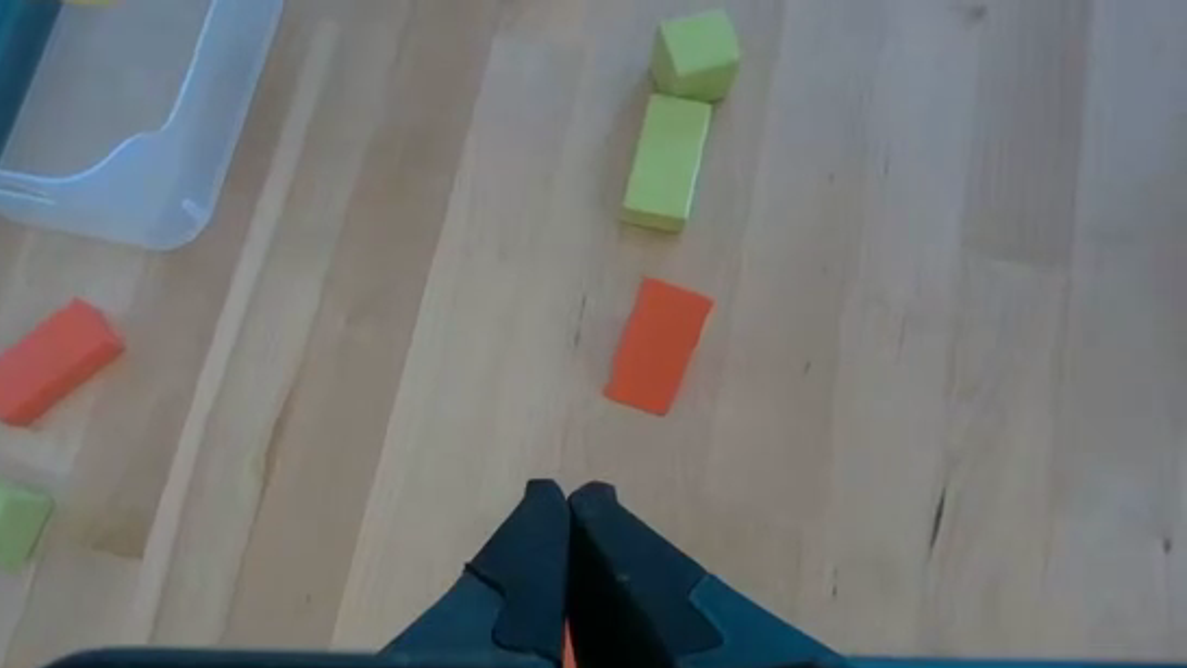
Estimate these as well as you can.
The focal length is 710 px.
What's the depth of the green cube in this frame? 32.7 cm
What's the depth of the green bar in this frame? 32.9 cm
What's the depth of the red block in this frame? 30.5 cm
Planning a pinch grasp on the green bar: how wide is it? 3.0 cm
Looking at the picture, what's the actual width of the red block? 3.1 cm
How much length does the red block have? 5.6 cm
